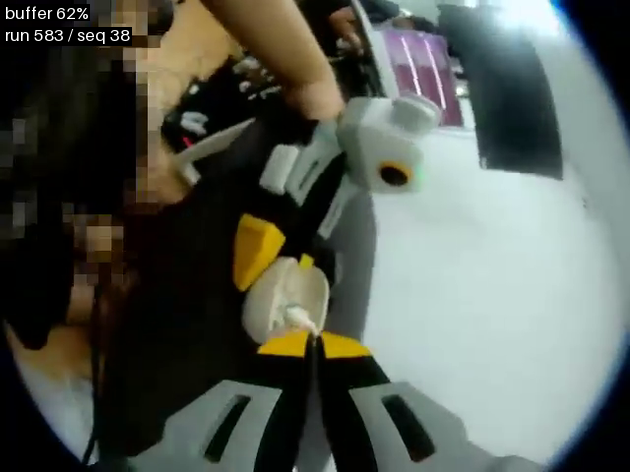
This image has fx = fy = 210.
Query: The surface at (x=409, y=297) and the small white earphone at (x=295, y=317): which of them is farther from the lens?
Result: surface at (x=409, y=297)
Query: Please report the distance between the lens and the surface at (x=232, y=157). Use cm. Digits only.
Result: 13.8
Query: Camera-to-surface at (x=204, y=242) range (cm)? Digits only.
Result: 11.2
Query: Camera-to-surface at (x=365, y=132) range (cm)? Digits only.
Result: 12.2
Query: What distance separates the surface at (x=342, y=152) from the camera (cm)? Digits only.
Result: 15.8
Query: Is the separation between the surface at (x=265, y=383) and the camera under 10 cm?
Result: yes
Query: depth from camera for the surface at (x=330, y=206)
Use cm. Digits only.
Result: 17.8
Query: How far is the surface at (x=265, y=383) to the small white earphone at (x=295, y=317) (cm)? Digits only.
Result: 7.1
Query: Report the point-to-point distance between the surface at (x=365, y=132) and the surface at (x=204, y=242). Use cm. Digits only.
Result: 12.3
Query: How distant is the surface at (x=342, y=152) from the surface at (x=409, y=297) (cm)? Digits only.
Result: 71.8
